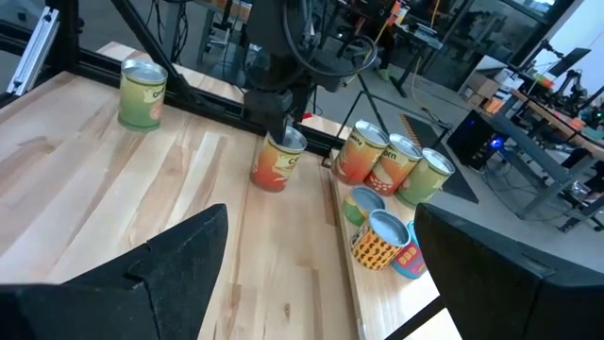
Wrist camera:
How wide do my fingers need to spread to hold the silver-topped can at (432, 170), in metres? No need to be exact. Just the number.

0.06

How far does the camera sit from the silver-lidded can at (143, 74), in metres? No need to be exact. Just the number.

0.48

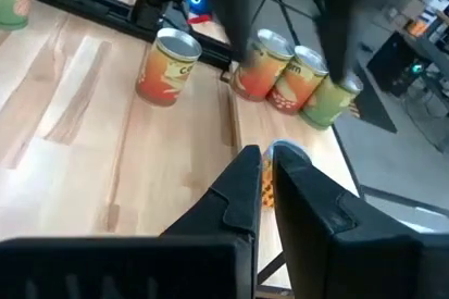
How wide do my fingers need to spread to hold the can at (175, 50), in metres? No need to be exact. Just the number.

0.06

How far does the camera sit from the can at (175, 50), in metres? No need to be exact. Just the number.

0.49

